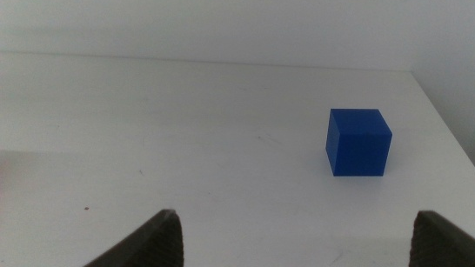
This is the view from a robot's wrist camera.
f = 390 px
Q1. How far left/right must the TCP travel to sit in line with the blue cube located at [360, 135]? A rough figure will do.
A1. right 7cm

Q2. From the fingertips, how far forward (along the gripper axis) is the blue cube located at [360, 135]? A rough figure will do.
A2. roughly 25cm

